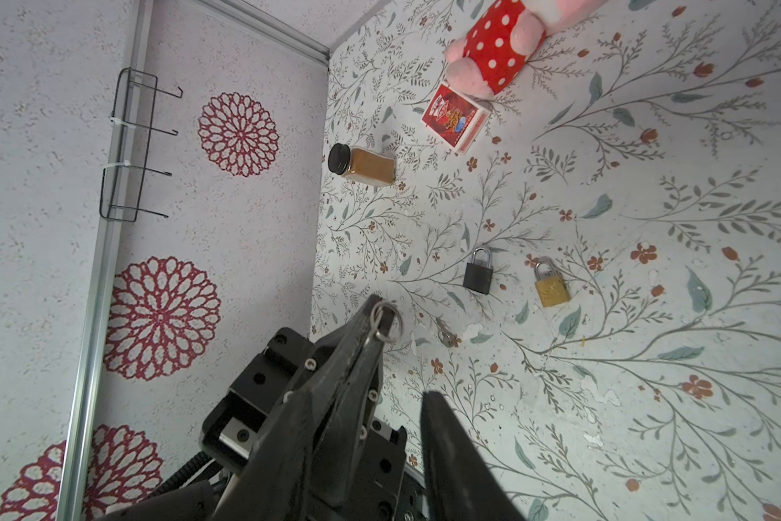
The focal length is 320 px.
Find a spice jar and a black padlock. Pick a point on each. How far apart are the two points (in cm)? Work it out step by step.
Spice jar: at (366, 169), depth ≈ 49.1 cm
Black padlock: at (477, 274), depth ≈ 37.7 cm
Offset in the image plane ≈ 18.8 cm
Depth offset = 49.1 − 37.7 = 11.4 cm
Distance = √(offset in the image plane² + depth offset²) = √(18.8² + 11.4²) = 22.0 cm
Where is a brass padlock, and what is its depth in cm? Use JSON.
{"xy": [552, 287], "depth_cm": 31.1}
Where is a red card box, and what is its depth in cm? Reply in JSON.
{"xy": [456, 118], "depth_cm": 41.7}
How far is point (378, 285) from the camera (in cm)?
53.2
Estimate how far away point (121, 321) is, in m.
0.558
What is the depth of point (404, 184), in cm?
50.6
